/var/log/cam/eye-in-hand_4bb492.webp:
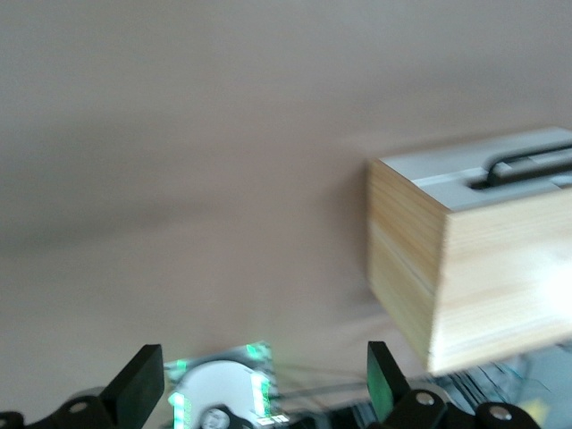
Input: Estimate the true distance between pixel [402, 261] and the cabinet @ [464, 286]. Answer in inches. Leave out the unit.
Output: 3.6
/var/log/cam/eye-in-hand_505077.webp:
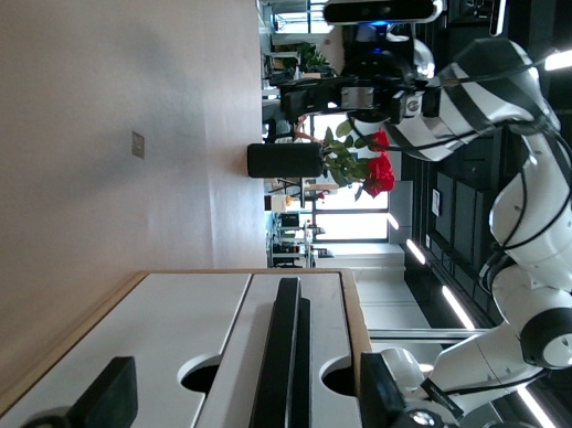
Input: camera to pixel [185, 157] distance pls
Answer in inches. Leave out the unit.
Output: 22.8
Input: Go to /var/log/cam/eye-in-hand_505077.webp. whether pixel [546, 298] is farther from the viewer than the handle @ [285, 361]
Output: Yes.
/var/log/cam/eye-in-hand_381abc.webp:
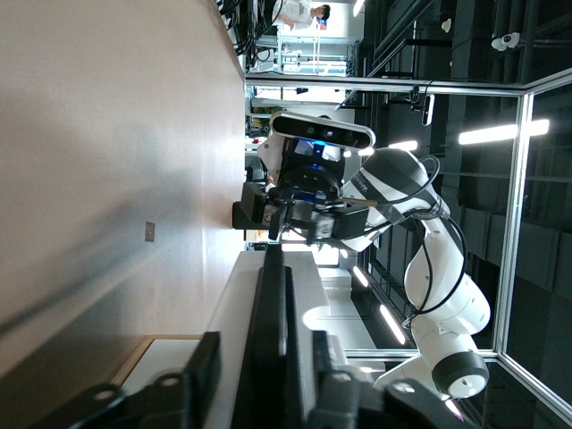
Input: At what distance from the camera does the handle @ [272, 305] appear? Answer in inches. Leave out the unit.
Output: 7.3
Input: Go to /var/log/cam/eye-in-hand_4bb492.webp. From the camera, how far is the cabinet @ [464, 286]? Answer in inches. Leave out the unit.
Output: 16.3
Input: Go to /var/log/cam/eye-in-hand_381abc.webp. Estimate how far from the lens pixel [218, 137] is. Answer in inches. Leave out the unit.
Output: 34.1
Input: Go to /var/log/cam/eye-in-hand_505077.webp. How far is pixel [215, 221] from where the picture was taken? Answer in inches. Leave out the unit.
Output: 29.9
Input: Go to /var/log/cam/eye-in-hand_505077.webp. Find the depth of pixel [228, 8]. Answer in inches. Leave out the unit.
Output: 35.4
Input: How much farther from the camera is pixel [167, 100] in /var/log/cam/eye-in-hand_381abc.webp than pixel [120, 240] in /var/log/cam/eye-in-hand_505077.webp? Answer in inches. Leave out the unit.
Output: 3.5
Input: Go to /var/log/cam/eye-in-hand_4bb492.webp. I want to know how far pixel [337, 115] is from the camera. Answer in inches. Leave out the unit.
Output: 19.6
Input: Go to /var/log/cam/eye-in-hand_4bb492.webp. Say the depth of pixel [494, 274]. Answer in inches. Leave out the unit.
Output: 16.3
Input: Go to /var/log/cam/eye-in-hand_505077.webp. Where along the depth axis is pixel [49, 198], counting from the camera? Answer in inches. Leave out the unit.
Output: 10.9
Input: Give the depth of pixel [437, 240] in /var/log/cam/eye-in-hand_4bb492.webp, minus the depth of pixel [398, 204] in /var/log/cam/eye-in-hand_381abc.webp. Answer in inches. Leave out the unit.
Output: -7.7
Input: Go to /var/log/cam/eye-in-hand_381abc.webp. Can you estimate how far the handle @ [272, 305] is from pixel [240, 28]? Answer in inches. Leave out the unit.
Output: 48.0
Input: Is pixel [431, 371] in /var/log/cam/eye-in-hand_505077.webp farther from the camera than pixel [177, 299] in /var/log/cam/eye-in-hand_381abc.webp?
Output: Yes.
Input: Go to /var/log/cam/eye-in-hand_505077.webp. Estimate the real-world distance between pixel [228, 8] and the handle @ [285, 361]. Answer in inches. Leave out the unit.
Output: 34.1
